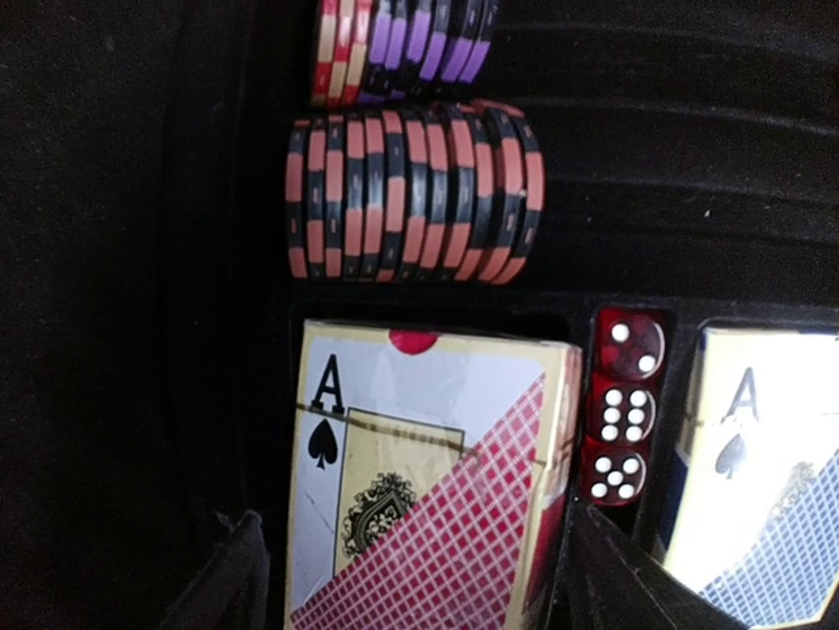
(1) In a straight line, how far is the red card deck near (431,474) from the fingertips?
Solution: The separation between the fingertips and the red card deck near (431,474) measures 0.018 meters.
